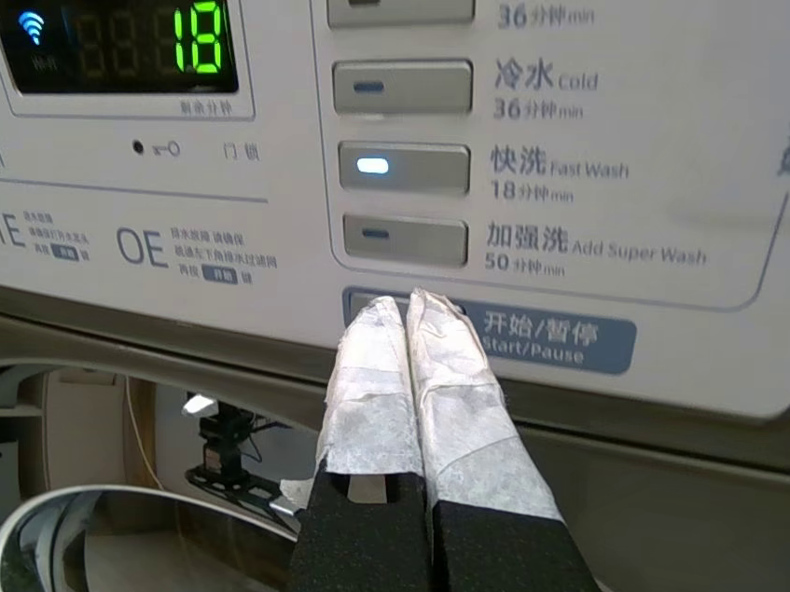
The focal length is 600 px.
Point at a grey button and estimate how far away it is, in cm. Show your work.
Pixel: (382, 87)
Opposite edges: (333, 86), (471, 86)
Size in pixels = 471 - 333 = 138 px
True size ≈ 3.0 cm
Distance from the camera = focal length × true size / size in pixels = 600 × 3.0 / 138 = 13.0 cm
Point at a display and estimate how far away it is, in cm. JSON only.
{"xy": [84, 45], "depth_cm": 15.4}
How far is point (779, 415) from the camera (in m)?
0.129
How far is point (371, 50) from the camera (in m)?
0.123
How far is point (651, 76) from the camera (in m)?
0.105
